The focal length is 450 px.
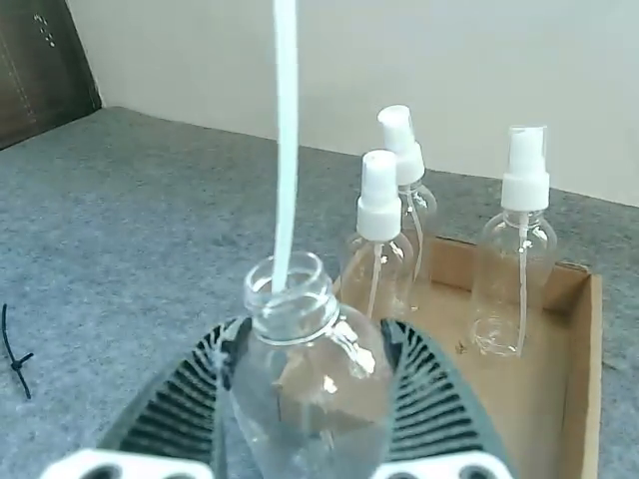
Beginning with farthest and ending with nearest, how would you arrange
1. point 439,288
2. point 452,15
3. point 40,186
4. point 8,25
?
point 8,25 > point 40,186 > point 452,15 > point 439,288

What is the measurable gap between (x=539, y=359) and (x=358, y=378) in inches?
8.35

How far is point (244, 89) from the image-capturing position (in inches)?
22.26

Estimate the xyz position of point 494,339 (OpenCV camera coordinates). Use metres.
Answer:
(0.105, 0.064, 0.288)

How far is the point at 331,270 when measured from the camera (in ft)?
1.203

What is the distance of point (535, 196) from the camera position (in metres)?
0.223

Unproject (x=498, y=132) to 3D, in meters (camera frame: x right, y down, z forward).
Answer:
(0.164, -0.106, 0.442)

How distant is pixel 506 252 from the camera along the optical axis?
0.248m

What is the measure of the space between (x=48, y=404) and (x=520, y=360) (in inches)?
11.68

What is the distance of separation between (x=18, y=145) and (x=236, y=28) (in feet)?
1.161

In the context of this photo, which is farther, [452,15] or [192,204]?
[192,204]

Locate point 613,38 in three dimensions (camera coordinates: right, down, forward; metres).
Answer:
(0.225, -0.161, 0.357)

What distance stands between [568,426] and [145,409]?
8.90 inches

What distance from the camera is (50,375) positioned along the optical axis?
0.977 ft

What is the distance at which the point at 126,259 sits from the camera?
39.6cm

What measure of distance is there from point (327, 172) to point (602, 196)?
273 mm

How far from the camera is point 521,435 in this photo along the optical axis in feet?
0.805

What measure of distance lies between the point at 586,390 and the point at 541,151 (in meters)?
0.121

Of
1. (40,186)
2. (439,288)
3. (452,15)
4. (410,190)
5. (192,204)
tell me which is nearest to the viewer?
(410,190)

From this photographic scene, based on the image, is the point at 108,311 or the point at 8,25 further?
the point at 8,25

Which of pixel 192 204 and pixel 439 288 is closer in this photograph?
pixel 439 288

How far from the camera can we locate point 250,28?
0.516 meters

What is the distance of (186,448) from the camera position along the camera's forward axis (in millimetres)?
81
